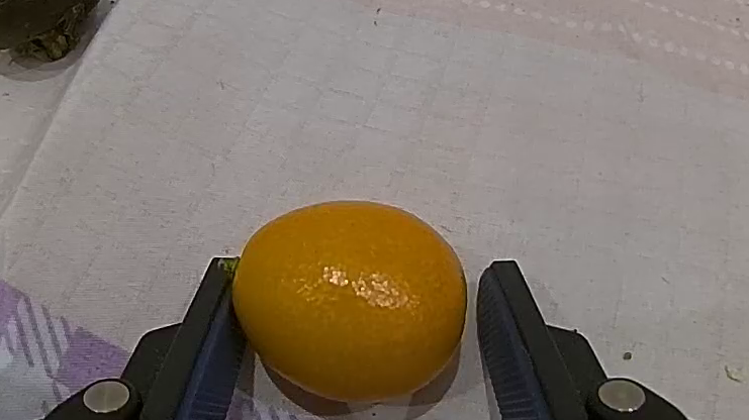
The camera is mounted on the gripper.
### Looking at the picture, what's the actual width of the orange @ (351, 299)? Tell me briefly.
The orange @ (351, 299): about 4.0 centimeters.

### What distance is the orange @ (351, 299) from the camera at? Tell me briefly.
9.6 centimeters.

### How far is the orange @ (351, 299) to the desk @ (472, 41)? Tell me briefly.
9.9 centimeters

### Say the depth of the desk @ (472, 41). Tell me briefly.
The desk @ (472, 41) sits about 17.5 centimeters away.

